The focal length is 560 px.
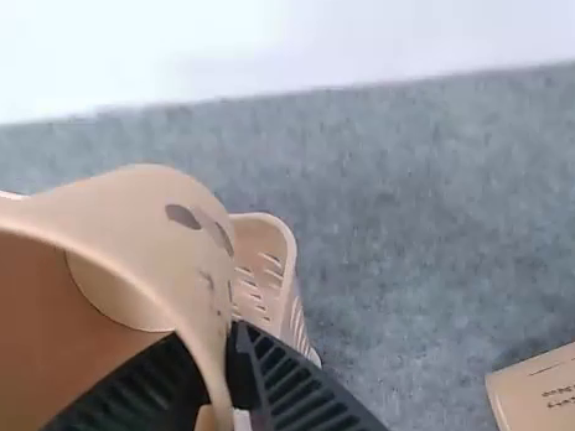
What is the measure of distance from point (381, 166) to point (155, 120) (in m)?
0.185

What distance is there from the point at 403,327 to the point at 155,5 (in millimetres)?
269

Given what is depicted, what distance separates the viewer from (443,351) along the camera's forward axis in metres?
0.333

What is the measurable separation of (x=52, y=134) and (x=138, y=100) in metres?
0.077

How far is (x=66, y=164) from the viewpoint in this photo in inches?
17.59

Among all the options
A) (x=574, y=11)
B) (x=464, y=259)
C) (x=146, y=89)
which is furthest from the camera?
(x=146, y=89)

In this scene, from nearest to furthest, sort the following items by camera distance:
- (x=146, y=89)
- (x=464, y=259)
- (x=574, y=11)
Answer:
1. (x=464, y=259)
2. (x=574, y=11)
3. (x=146, y=89)

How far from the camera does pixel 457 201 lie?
0.377 metres

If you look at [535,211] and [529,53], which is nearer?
[535,211]

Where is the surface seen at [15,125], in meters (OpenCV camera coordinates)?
(-0.233, -0.077, 0.477)

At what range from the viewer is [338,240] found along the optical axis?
37.6cm

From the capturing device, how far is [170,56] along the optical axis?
0.425 meters

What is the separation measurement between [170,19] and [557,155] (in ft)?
0.916

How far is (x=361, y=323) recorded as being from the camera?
34.7 centimetres

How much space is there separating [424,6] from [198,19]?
0.511 ft

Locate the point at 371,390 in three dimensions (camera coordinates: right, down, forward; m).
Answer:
(0.049, 0.103, 0.328)

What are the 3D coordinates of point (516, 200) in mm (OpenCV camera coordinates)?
(149, -10, 372)

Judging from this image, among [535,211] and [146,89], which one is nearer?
[535,211]

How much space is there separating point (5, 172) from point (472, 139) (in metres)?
0.365

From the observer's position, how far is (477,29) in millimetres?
411

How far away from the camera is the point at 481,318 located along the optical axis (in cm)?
33.9

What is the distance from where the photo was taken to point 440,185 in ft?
1.263

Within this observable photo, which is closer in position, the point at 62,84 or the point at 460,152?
the point at 460,152
